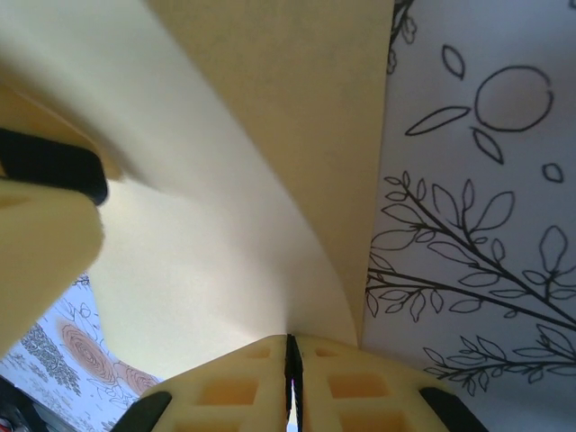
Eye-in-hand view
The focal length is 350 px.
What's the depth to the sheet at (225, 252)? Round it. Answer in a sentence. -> The sheet at (225, 252) appears at a camera distance of 9 cm.
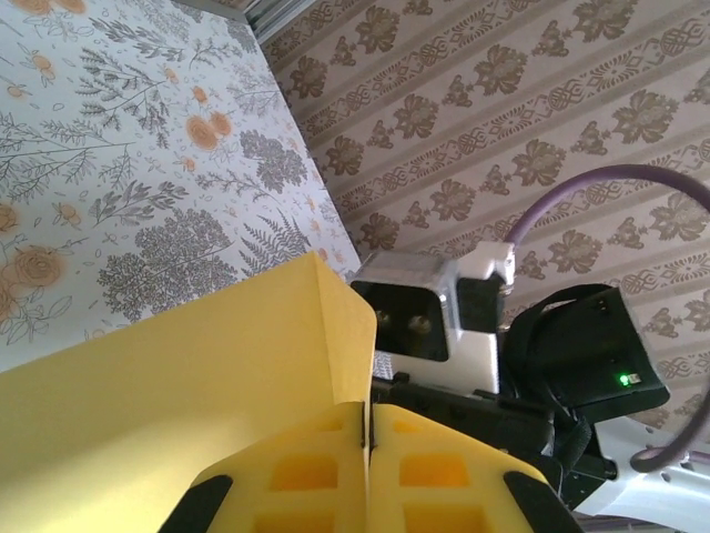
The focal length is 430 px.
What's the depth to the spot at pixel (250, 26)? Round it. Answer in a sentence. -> The spot at pixel (250, 26) appears at a camera distance of 69 cm.
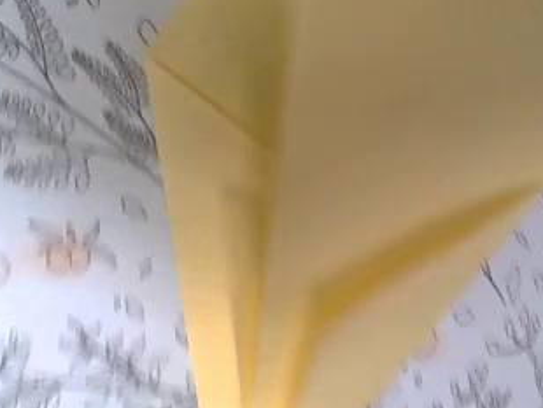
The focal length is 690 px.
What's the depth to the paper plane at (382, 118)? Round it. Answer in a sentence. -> The paper plane at (382, 118) appears at a camera distance of 16 cm.
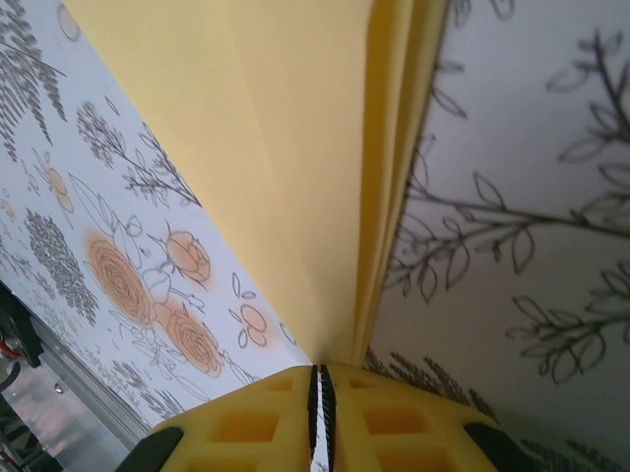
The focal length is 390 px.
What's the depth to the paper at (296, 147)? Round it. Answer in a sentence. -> The paper at (296, 147) appears at a camera distance of 7 cm.
